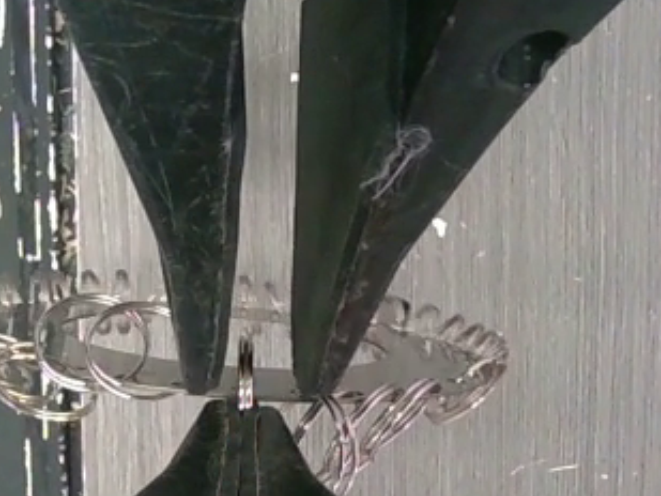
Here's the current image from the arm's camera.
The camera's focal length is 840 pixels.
Question: If I'm looking through this camera, how far away is the spot at x=458, y=424? Use cm.
Answer: Approximately 46.3 centimeters

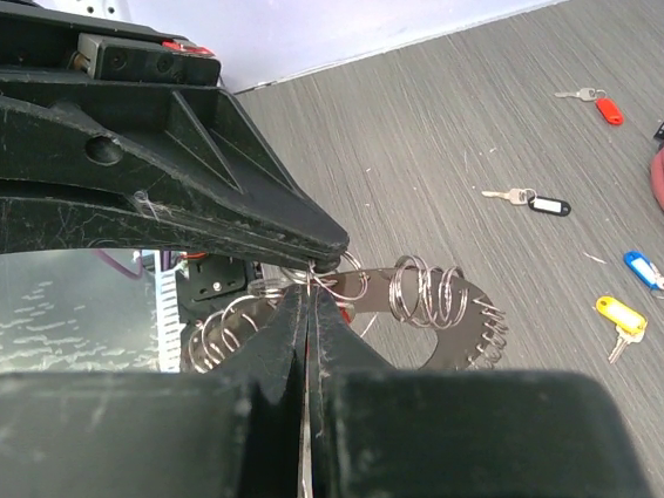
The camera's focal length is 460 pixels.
Question: If I'm looking through this camera, how far away is the spot at x=610, y=191? Use cm.
Answer: Approximately 56.4 centimeters

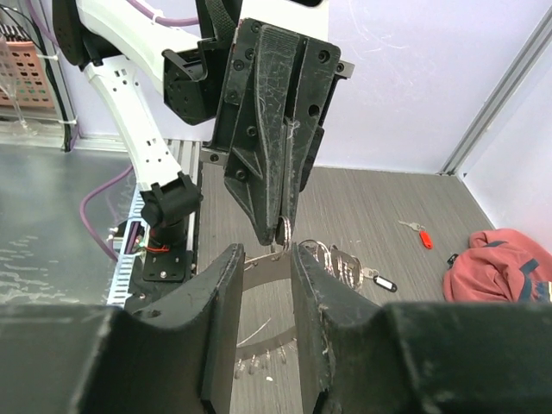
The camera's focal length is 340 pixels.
Question: If I'm looking through this camera, how far away is the spot at x=492, y=169? Use cm.
Answer: Approximately 86.2 centimeters

